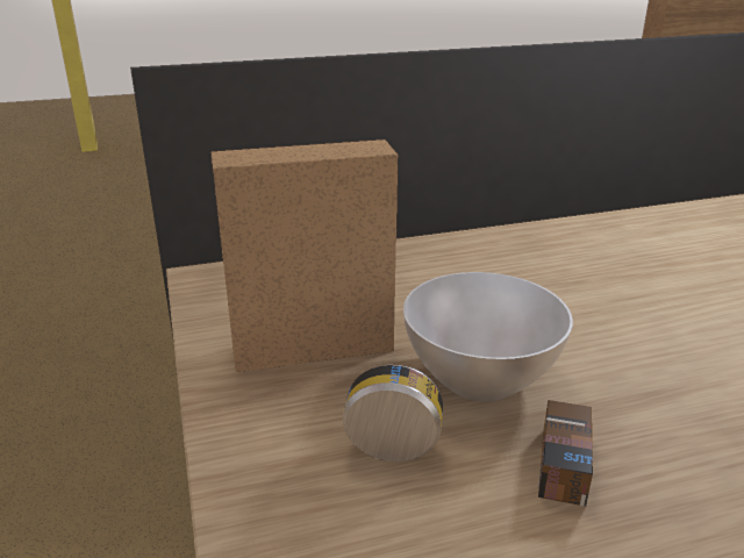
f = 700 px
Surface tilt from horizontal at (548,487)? 90 deg.
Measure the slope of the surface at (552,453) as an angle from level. 0 deg.
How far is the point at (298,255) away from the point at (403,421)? 19.9 cm.
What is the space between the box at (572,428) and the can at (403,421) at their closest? 8.6 cm.
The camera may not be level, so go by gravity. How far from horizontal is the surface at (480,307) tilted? 63 deg.
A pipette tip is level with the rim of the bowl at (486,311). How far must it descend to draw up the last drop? 7.9 cm.
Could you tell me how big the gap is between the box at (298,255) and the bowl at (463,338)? 2.0 cm.
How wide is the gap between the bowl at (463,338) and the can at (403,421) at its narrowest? 3.2 cm.
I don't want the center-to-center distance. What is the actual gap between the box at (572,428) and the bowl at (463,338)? 2.3 cm.
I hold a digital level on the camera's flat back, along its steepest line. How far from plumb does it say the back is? 28 deg.
